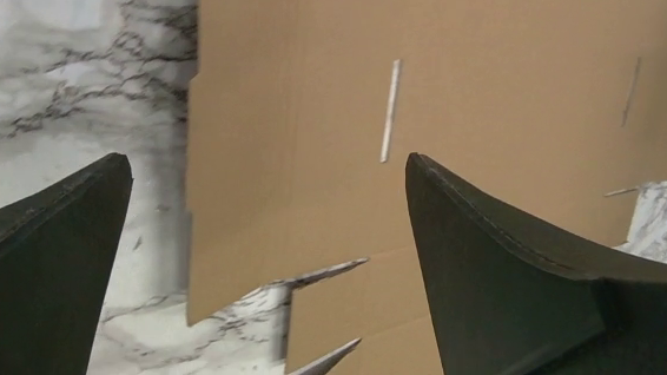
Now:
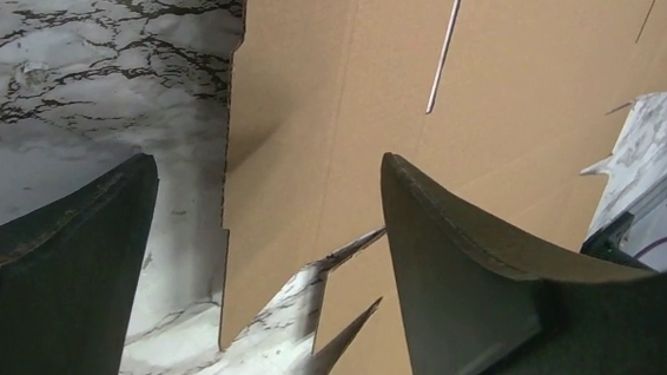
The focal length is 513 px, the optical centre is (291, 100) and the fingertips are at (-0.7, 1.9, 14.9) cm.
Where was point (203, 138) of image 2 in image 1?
[183, 151]
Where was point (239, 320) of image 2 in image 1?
[209, 308]
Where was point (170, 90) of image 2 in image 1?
[158, 112]
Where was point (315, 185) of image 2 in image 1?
[278, 207]
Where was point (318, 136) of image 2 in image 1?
[278, 165]
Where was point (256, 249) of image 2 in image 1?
[220, 240]
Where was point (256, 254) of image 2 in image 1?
[220, 245]
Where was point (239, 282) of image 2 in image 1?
[204, 267]
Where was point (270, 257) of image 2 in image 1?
[235, 253]
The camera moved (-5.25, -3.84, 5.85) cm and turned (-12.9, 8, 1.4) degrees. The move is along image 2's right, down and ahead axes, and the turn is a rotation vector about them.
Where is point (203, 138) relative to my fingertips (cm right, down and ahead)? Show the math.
Same point in image 1: (183, 151)
Lens distortion: small
Without the rotation = (183, 151) rotated by (12.9, -8, -1.4) degrees = (105, 38)
Disparity in y = 38 - 138 = -100 px
Pixels from centre = 38 - 100 = -62 px
Depth = (focal length × move down - pixels from centre × move ahead) / disparity = (513 × (-3.84) - (-62) × 5.85) / (-100) = (-1969.92 - (-362.7)) / (-100) = -1607.22 / (-100) = 16.1 cm
Right of the camera = (x - centre x) × depth / focal length = (203 - 291) × 16.1 / 513 = -2.8 cm
Down from the camera = (y - centre y) × depth / focal length = (138 - 100) × 16.1 / 513 = 1.2 cm
From the fingertips = (right, down, depth) - fingertips = (-2.8, 1.2, 16.1) - (-0.7, 1.9, 14.9) = (-2.1, -0.7, 1.2) cm
Would closing now pinch that exact spot? maybe
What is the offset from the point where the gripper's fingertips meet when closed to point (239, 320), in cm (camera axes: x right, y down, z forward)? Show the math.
Same point in image 1: (209, 308)
Lens distortion: small
Without the rotation = (209, 308) rotated by (12.9, -8, -1.4) degrees = (144, 190)
Disparity in y = 190 - 320 = -130 px
Pixels from centre = 190 - 100 = 90 px
Depth = (focal length × move down - pixels from centre × move ahead) / disparity = (513 × (-3.84) - 90 × 5.85) / (-130) = (-1969.92 - 526.5) / (-130) = -2496.42 / (-130) = 19.2 cm
Right of the camera = (x - centre x) × depth / focal length = (239 - 291) × 19.2 / 513 = -1.9 cm
Down from the camera = (y - centre y) × depth / focal length = (320 - 100) × 19.2 / 513 = 8.2 cm
From the fingertips = (right, down, depth) - fingertips = (-1.9, 8.2, 19.2) - (-0.7, 1.9, 14.9) = (-1.2, 6.3, 4.3) cm
Would closing now pinch that exact spot? no
